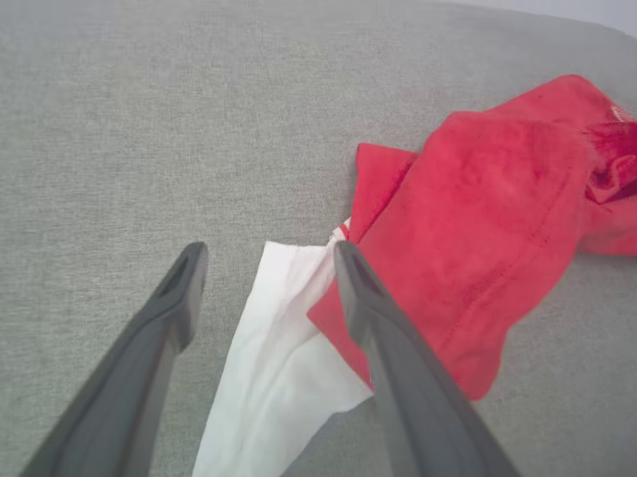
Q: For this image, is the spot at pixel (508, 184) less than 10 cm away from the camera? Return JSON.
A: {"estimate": false}
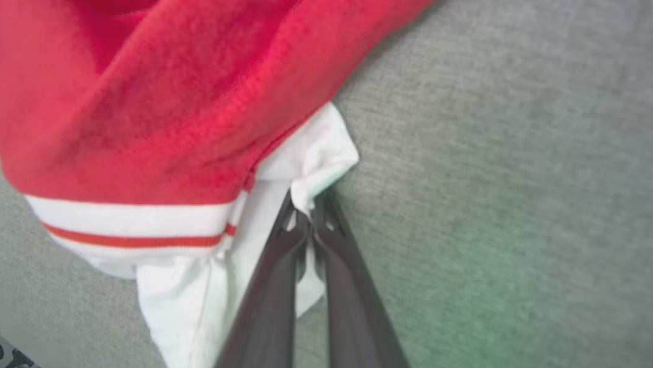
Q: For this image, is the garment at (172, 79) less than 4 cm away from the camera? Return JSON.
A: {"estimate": false}
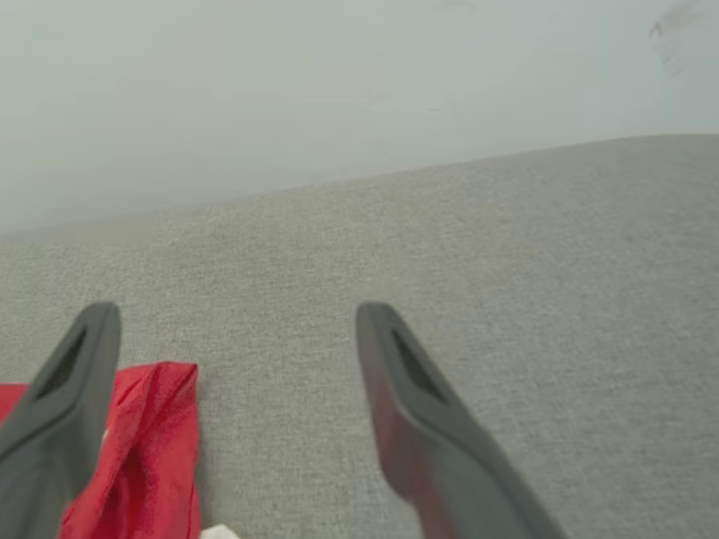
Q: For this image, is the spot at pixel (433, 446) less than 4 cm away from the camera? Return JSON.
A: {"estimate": false}
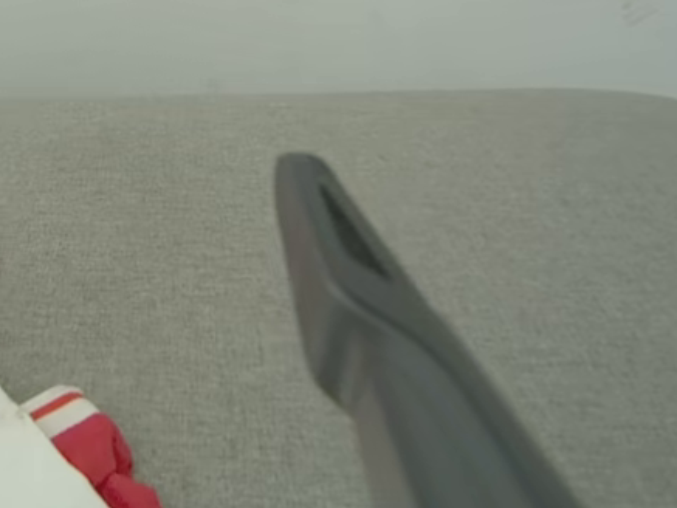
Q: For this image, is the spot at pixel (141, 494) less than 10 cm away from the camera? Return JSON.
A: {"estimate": false}
